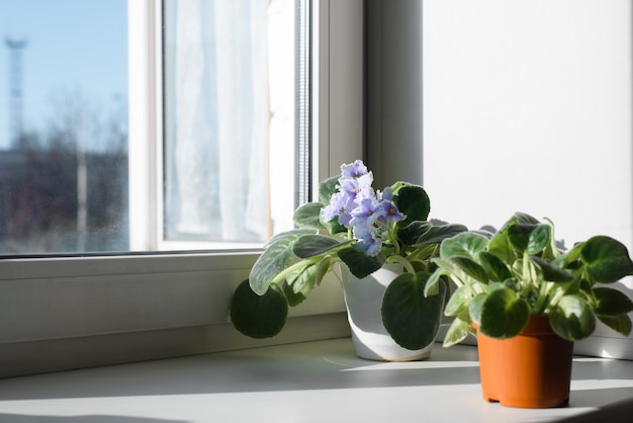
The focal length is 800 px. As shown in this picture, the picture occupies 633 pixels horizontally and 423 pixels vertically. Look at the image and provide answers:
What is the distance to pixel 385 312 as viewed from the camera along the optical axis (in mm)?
978

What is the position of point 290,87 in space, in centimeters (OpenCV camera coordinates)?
(-4, -21, 135)

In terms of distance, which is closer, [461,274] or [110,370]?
[461,274]

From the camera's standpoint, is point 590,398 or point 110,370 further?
point 110,370

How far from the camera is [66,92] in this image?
1.03m

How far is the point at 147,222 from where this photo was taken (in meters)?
1.13

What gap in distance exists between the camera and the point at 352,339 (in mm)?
1216

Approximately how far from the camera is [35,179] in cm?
102

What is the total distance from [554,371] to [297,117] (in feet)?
2.32

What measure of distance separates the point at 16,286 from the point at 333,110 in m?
0.61

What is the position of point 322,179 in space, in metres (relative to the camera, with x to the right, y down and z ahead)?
(0.01, -0.05, 1.32)

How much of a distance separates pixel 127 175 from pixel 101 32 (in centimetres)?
20

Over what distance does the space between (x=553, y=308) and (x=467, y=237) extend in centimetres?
12

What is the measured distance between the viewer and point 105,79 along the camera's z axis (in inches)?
42.3

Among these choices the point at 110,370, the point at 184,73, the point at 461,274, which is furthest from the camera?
the point at 184,73

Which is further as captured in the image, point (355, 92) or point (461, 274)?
point (355, 92)

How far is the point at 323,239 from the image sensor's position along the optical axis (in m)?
1.05

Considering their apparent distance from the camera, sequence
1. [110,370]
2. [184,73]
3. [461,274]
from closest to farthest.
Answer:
1. [461,274]
2. [110,370]
3. [184,73]

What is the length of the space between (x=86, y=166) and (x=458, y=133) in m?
0.56

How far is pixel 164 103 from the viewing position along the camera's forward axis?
1.17 meters

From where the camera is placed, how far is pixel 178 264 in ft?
3.58

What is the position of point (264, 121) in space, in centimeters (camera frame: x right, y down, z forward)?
(-9, -15, 134)

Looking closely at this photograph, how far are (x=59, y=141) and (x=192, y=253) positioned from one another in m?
0.25
